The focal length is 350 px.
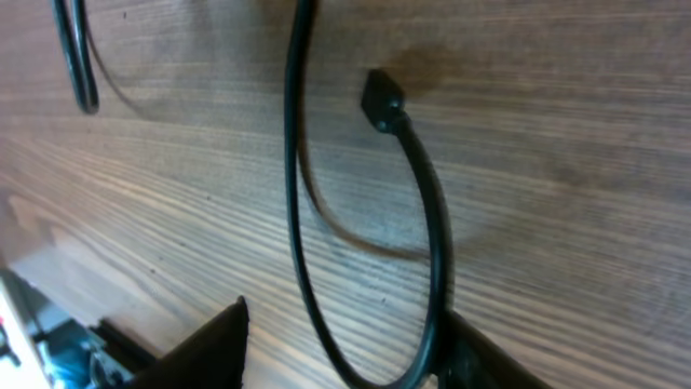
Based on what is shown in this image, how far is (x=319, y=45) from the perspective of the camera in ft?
0.465

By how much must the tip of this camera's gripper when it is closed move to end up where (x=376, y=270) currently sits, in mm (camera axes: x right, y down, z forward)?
(16, 2, 71)

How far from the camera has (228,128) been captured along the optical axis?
0.187m

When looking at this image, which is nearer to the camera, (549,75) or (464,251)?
(549,75)

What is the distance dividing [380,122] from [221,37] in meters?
0.094

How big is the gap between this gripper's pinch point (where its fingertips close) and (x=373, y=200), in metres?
0.068

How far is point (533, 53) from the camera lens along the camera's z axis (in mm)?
104

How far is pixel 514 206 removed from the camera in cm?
12.2

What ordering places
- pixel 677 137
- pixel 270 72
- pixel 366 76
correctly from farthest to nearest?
1. pixel 270 72
2. pixel 366 76
3. pixel 677 137

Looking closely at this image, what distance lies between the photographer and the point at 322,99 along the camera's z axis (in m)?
0.149

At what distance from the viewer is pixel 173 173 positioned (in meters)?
0.232

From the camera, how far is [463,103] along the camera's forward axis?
11.9cm

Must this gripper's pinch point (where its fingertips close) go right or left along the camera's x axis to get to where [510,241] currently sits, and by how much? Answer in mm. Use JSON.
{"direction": "right", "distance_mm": 61}

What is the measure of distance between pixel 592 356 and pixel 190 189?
8.81 inches

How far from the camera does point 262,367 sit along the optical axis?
25.8 cm

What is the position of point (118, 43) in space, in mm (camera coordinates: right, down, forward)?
(-140, -93, 216)

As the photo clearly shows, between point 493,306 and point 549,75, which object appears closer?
point 549,75

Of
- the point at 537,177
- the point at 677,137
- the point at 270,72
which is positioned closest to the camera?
the point at 677,137

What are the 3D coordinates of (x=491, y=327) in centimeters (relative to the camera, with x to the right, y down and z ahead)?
(6.1, 5.5, 14.3)

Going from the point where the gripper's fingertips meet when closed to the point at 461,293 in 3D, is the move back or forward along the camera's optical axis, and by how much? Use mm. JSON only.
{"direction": "forward", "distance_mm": 50}

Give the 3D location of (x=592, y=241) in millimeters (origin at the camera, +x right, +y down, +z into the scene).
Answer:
(81, 16, 112)

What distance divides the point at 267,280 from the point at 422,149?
5.26 inches

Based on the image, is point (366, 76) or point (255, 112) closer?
point (366, 76)

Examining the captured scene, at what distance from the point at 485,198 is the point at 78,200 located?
0.381 m

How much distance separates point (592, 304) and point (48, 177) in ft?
1.561

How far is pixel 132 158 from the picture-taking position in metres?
0.255
